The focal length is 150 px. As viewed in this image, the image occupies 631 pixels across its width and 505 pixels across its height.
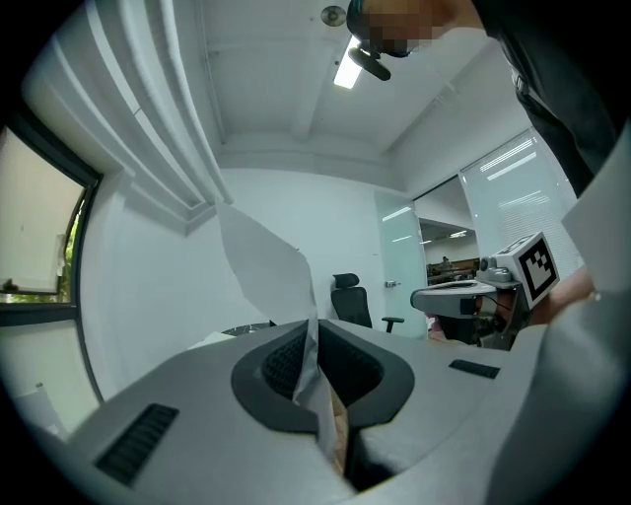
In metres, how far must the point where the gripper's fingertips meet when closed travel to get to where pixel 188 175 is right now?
1.606

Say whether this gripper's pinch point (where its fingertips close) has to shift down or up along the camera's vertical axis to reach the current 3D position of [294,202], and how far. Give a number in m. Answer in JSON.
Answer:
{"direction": "up", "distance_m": 0.672}

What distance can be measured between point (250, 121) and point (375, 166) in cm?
221.8

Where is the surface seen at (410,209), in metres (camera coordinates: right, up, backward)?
(1.732, 0.750, -2.379)

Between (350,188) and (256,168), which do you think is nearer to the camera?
(256,168)

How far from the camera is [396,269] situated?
2.054 m

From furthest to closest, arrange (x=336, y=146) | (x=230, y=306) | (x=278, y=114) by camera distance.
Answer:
(x=336, y=146)
(x=278, y=114)
(x=230, y=306)

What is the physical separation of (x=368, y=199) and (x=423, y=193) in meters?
1.026

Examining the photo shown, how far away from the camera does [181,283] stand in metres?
1.302

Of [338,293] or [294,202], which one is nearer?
[338,293]

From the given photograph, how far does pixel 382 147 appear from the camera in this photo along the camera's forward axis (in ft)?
8.047

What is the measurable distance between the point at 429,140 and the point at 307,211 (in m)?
2.308

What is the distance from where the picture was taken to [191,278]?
53.57 inches

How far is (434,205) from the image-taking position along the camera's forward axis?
2.585 meters

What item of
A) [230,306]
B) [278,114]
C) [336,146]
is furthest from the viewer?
[336,146]

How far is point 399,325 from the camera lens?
6.255 ft

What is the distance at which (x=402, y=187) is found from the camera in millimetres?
2502

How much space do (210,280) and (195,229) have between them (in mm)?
630

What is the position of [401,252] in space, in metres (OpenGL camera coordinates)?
(1.356, -0.034, -2.138)

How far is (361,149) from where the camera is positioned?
2403 mm

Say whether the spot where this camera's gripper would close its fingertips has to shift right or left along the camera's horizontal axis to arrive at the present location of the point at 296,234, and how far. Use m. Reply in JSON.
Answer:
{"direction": "left", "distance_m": 0.237}

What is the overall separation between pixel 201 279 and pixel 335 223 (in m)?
1.763

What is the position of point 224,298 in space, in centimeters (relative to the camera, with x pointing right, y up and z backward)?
(-98.8, -51.9, -143.3)

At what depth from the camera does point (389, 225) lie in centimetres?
218.3

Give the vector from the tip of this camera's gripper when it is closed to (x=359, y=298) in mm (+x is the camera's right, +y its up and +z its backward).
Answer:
(518, -514, -1576)

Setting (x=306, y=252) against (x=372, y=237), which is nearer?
(x=306, y=252)

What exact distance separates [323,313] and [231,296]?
42.48 inches
